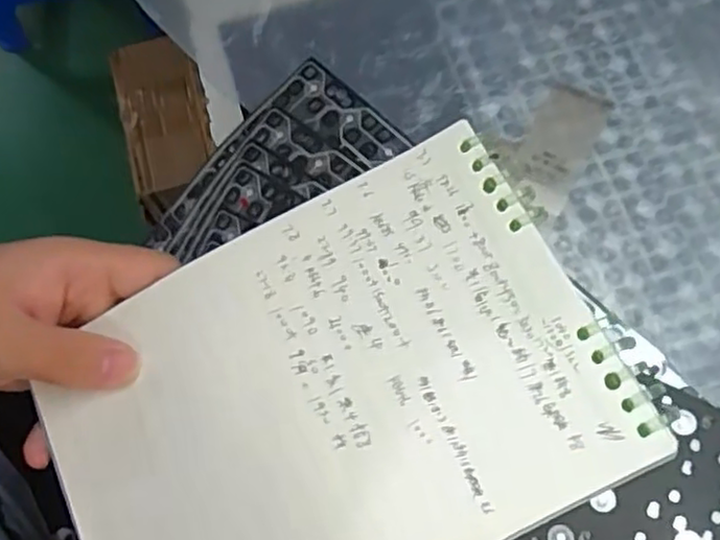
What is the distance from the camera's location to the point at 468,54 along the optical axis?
0.329 m

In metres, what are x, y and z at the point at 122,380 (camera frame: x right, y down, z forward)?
(-0.093, 0.044, 0.265)

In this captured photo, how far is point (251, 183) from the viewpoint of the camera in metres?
0.302

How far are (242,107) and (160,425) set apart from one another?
14.8cm

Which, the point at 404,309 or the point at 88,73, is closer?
the point at 404,309

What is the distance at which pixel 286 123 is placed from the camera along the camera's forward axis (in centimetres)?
30.8

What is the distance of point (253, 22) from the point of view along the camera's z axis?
0.335 meters

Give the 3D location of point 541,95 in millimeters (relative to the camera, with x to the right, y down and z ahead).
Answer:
(81, -78, 319)

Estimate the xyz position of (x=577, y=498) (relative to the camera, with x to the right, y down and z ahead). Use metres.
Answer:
(0.074, 0.079, 0.240)

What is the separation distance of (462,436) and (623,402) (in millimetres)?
56

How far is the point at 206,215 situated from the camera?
0.999 ft

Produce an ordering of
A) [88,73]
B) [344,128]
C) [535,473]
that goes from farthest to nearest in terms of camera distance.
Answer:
1. [88,73]
2. [344,128]
3. [535,473]

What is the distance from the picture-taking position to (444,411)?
25.1 cm

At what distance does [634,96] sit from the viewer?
32.2cm

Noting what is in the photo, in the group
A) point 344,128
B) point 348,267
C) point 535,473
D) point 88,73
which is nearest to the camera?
point 535,473

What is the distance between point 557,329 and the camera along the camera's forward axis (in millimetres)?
254

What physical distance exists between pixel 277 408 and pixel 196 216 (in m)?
0.102

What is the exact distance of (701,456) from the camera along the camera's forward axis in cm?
24.9

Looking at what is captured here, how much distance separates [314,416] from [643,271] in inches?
5.73

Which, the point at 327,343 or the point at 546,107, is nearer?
the point at 327,343

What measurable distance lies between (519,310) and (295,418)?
0.302 ft

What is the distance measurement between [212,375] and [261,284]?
0.131 feet

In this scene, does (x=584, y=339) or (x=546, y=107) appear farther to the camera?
(x=546, y=107)
